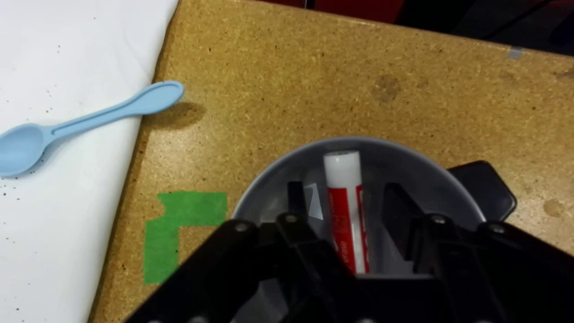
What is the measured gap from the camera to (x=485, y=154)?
0.208 metres

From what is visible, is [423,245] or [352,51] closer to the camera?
[423,245]

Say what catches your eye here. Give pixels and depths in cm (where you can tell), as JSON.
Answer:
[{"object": "white sheet", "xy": [54, 251], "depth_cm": 20.7}, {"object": "bowl", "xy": [404, 163]}, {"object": "blue spoon", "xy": [91, 120], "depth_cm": 22.0}, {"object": "table", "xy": [287, 85], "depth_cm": 22.3}]

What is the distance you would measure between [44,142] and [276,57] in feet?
0.539

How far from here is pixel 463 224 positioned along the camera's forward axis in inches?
5.77

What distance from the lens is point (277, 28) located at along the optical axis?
23.2cm

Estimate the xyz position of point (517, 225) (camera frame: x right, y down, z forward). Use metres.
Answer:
(0.140, 0.038, 0.199)

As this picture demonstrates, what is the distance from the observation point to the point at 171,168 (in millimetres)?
217

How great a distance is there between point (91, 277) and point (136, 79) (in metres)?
0.131

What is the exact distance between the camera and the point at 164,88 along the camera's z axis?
213mm

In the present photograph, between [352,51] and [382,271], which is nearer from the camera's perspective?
[382,271]

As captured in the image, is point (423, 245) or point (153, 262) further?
point (153, 262)

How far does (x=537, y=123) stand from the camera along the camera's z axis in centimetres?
21.0

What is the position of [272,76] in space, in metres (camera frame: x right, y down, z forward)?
(-0.009, -0.059, 0.225)

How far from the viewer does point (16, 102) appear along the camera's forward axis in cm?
23.1

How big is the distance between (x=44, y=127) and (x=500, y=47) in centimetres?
30.8

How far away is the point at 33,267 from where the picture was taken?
20.5 centimetres

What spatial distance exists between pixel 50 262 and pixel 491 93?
0.988 feet
